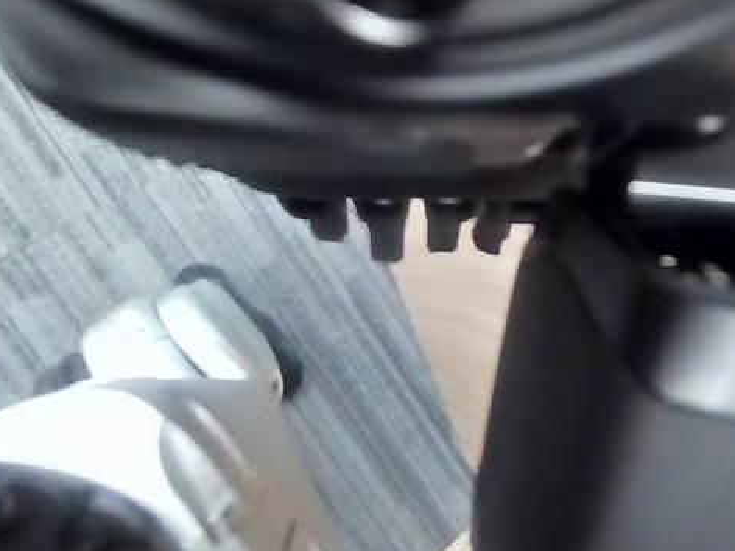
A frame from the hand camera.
Tell me if point (309, 192) is farther away than point (106, 442). Yes or no? Answer: no
Any idea how far point (106, 442) is from point (64, 268)? No need to be exact. Tell me briefly. Answer: About 53 centimetres.
Estimate the depth separation of point (151, 190) relative to point (140, 414). No need to be exact. Tell me briefly. Answer: Around 46 centimetres, I think.
distance camera point (61, 483)
No need to be exact. Answer in a sentence. Answer: It's roughly 13 centimetres from the lens.
